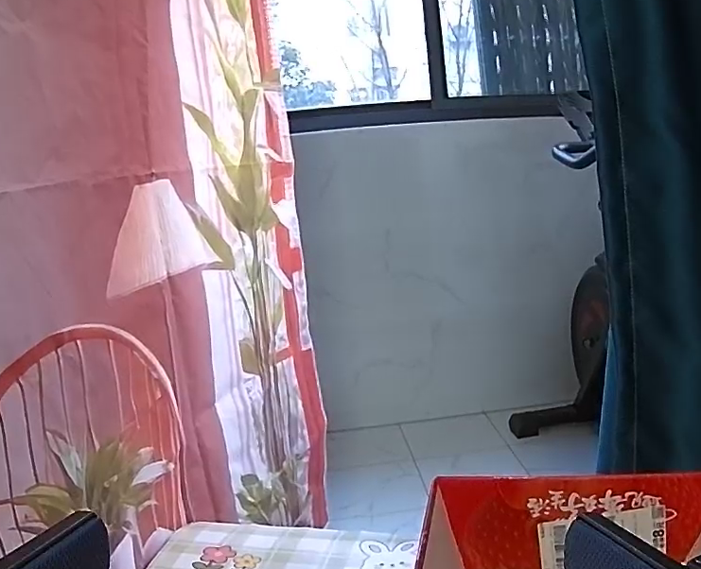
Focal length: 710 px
Question: Measured from the camera, is the surface at (532, 329) farther than the surface at (662, 440)? Answer yes or no.
Answer: Yes

Question: Looking at this photo, what's the depth of the surface at (417, 146) in m? A rough figure will do.
Answer: Estimated at 2.3 m.

Question: The surface at (368, 102) from the surface at (577, 430), distance in m? A rough figure will do.
Answer: approx 1.3 m

Question: Guess how far the surface at (128, 61) is from the lens. (Unit: m) A rough figure will do.
Answer: I'd say 0.8 m.

